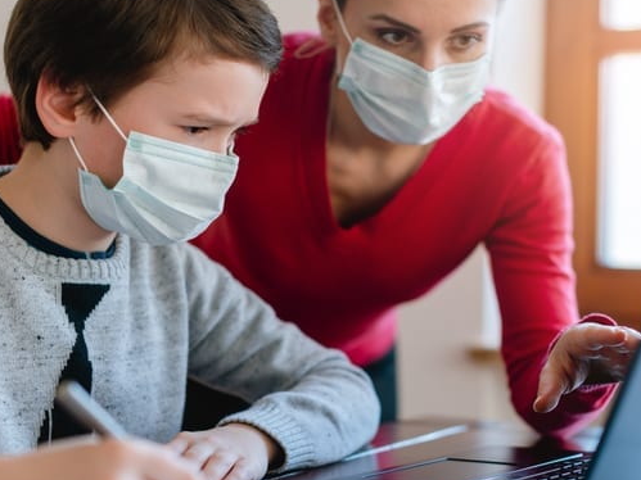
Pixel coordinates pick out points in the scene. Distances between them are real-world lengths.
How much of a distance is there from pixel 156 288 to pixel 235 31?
0.96 feet

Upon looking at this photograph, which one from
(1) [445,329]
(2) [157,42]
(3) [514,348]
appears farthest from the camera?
(1) [445,329]

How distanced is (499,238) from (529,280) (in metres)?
0.09

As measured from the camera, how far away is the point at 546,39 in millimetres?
2222

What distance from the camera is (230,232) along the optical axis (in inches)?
56.3

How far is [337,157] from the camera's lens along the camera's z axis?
1.44 metres

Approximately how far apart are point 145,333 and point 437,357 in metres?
1.17

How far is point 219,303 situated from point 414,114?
32cm

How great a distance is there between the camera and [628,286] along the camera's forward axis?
2.18 m

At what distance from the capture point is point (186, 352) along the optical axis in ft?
3.79

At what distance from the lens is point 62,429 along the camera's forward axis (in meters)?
1.02

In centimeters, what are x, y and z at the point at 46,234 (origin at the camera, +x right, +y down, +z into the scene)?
(-25, -1, 103)

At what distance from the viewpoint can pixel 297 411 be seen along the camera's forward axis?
1035 millimetres

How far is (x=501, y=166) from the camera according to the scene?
4.61 ft

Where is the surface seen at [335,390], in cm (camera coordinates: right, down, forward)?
(2, 15, 111)

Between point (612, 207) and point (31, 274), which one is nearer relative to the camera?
point (31, 274)

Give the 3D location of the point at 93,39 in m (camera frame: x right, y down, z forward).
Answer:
(-0.20, -0.18, 1.00)

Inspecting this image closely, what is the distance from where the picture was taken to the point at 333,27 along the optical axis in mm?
1355

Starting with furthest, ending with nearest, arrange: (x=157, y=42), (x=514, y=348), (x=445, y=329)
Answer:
(x=445, y=329) → (x=514, y=348) → (x=157, y=42)

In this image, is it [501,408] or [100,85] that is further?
[501,408]

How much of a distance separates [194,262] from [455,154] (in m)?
0.41

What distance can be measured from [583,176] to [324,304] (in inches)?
36.3

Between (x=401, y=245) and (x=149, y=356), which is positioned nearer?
(x=149, y=356)
